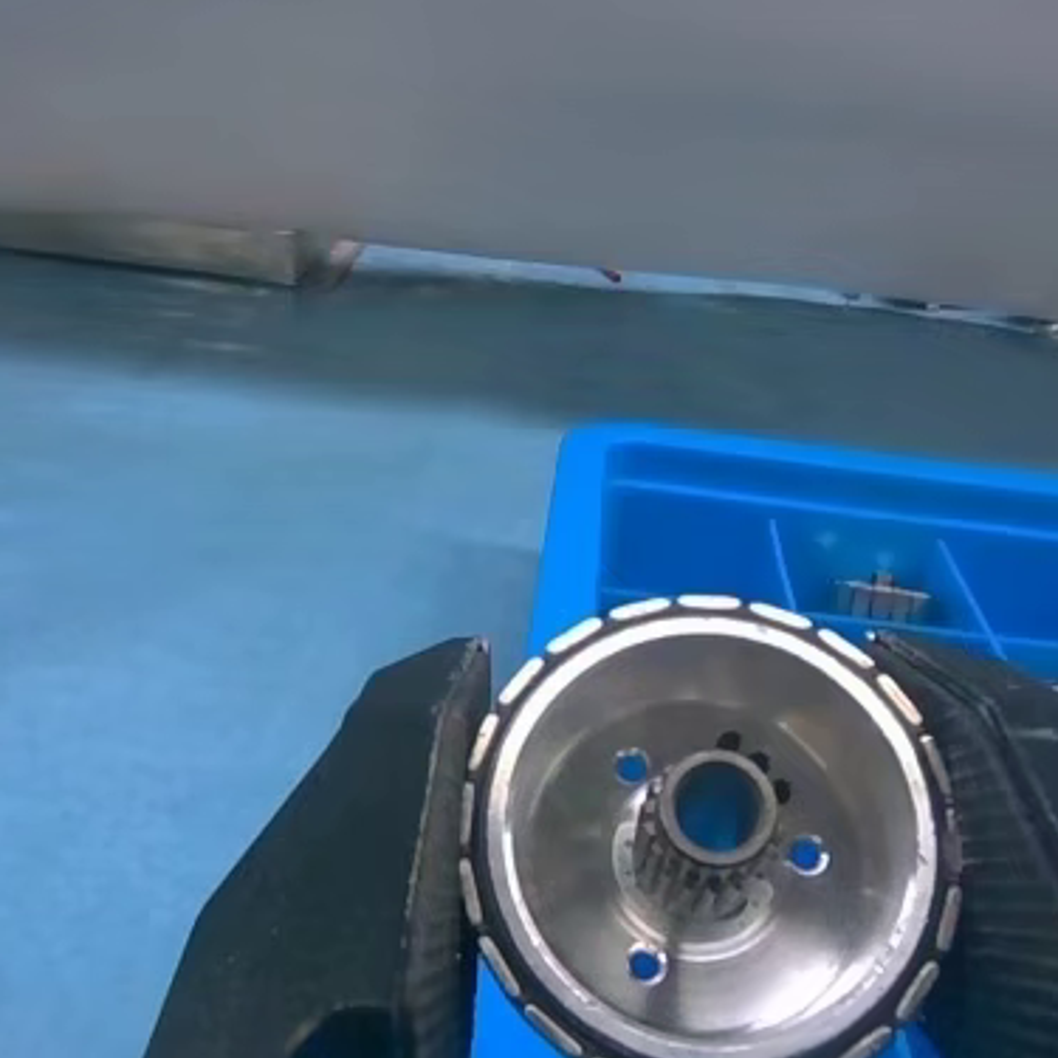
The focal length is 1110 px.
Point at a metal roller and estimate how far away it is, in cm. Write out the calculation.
Position in the image: (709, 839)
Endpoints: (466, 852), (955, 852)
Span in pixels = 955 − 466 = 489 px
Physical span ≈ 3.5 cm
Depth = focal length × physical span ÷ span in pixels = 1110 × 3.5 ÷ 489 = 7.9 cm
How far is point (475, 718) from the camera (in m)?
0.091
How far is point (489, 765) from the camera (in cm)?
8.3
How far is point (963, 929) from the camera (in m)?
0.078
